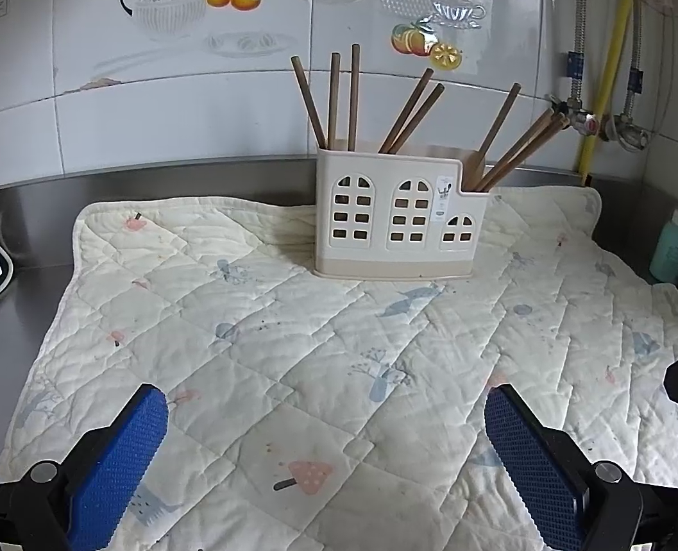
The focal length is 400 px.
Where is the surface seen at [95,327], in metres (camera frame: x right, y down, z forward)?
(-0.235, 0.051, 0.329)

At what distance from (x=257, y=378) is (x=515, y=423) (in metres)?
0.24

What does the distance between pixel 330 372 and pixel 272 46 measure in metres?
0.36

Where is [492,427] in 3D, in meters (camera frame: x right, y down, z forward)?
(0.047, 0.046, 0.108)

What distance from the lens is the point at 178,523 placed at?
18.3 centimetres

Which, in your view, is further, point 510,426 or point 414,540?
point 414,540

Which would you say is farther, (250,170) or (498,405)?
(250,170)

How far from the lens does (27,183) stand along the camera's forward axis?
1.315 feet

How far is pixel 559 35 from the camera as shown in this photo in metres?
0.44

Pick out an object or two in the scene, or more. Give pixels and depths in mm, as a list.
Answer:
- quilted mat (322, 373): 307 mm

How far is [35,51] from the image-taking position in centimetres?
32.5

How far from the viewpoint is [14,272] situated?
0.42 metres

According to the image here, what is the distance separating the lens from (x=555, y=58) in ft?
1.52

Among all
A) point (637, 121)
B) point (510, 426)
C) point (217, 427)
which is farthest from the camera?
point (637, 121)

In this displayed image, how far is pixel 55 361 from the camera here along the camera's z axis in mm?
282

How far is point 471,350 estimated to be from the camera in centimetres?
34.0

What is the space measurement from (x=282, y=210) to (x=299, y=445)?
0.28 m

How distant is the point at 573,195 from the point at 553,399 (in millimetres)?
394
